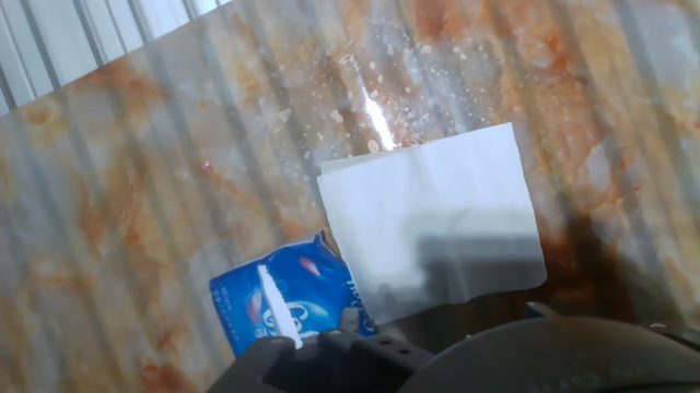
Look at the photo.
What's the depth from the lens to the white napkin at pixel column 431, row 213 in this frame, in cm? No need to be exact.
40
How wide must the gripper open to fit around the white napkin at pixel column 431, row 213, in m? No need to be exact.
0.16
